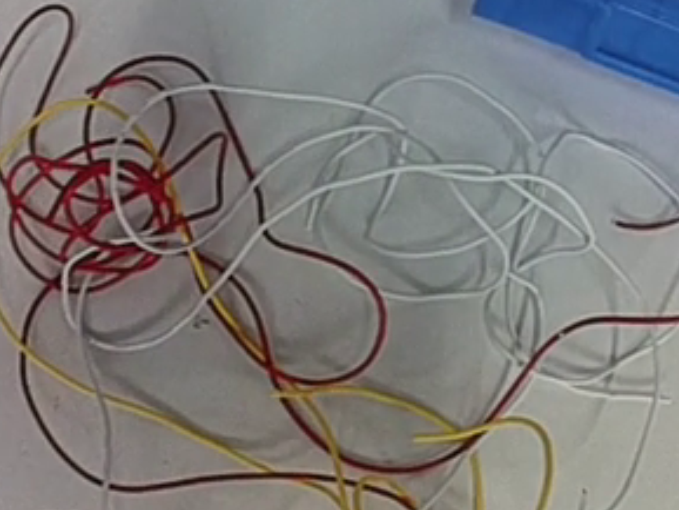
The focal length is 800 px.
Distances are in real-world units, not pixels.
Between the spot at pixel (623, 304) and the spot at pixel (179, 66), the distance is 7 inches.
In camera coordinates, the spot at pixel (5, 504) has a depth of 9 inches.
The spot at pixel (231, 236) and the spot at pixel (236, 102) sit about 2 inches from each other.
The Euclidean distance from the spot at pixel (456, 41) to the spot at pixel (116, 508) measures 8 inches.
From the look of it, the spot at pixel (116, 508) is 9 inches from the camera.
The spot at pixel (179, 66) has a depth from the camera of 11 inches.
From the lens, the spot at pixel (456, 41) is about 11 inches away.
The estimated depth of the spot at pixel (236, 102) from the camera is 11 inches.
